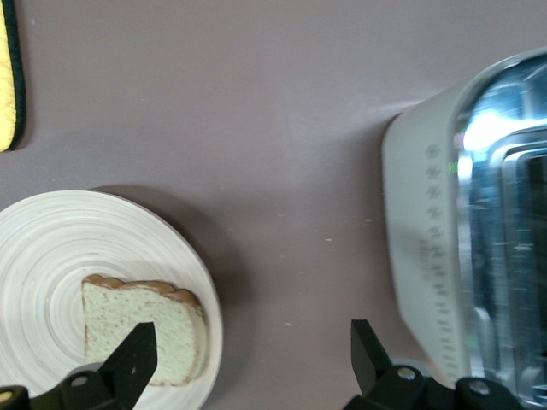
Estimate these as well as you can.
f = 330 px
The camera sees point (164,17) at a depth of 353 millimeters.
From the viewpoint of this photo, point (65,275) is 379 millimeters away.
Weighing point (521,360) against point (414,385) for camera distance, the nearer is point (414,385).
